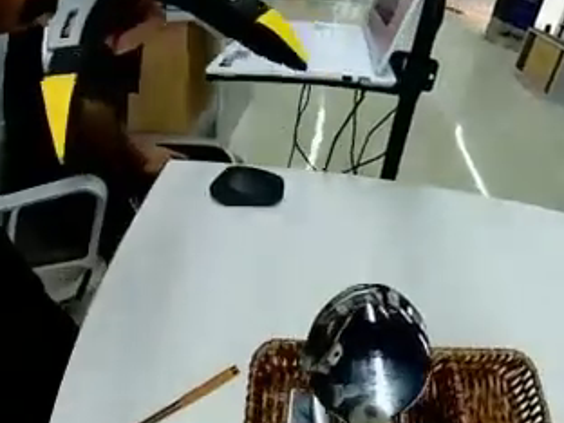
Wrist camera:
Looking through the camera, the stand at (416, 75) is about 63.3 cm away.
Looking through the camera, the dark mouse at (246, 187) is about 50.5 cm away.
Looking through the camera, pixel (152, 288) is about 39.7 cm away.
